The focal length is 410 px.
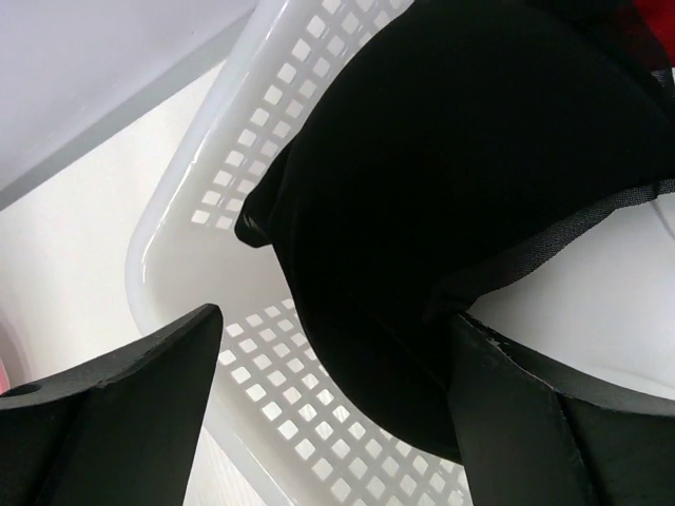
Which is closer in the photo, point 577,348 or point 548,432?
point 548,432

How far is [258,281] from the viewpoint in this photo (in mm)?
218

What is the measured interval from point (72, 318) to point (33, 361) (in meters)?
0.072

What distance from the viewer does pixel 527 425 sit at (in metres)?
0.081

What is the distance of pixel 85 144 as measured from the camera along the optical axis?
1.173 ft

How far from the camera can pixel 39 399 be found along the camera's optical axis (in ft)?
0.215

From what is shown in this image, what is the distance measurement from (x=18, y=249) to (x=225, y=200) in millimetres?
325

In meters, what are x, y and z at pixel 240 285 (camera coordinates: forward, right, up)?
(0.209, -0.049, -0.014)

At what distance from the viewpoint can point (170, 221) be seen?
177mm

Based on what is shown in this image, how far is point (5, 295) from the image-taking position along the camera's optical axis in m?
0.400

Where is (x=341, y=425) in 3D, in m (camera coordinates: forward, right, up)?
(0.184, 0.002, -0.075)

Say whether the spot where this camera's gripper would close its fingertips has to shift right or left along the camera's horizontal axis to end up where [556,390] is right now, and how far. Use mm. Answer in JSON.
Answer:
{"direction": "right", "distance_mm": 44}

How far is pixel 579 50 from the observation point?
12.2 cm

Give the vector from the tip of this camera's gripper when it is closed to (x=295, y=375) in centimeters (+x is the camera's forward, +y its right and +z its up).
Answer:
(4.3, -1.6, -3.5)

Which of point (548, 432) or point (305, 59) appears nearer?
point (548, 432)

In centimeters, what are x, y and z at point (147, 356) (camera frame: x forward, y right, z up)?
(9.4, -4.4, -2.3)

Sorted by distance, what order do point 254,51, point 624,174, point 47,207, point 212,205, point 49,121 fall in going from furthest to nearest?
point 47,207
point 49,121
point 212,205
point 254,51
point 624,174

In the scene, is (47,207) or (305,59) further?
(47,207)

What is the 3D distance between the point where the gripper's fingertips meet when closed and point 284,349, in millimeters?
62

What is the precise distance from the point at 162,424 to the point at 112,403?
0.026 metres

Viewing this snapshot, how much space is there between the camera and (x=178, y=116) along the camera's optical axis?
0.307 meters

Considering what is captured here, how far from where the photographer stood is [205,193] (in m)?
0.180

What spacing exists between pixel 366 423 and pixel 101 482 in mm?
135

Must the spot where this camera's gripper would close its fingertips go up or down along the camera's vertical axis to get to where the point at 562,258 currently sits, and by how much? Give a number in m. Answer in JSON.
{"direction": "up", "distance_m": 0.019}

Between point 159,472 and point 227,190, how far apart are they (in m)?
0.120

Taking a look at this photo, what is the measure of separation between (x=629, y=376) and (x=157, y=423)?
0.141m

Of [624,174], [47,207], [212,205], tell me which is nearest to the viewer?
[624,174]
